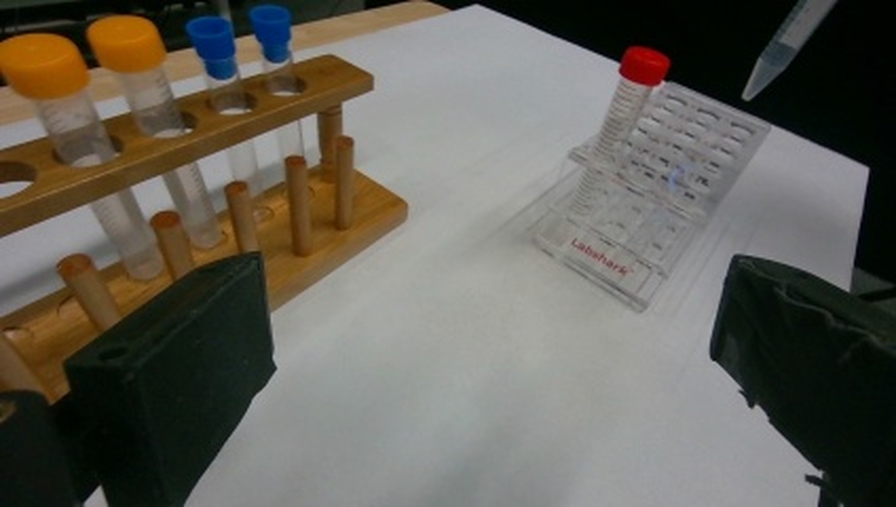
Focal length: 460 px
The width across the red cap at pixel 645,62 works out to 20 mm.
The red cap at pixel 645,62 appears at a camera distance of 211 mm.
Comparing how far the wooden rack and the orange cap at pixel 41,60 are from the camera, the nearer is the orange cap.
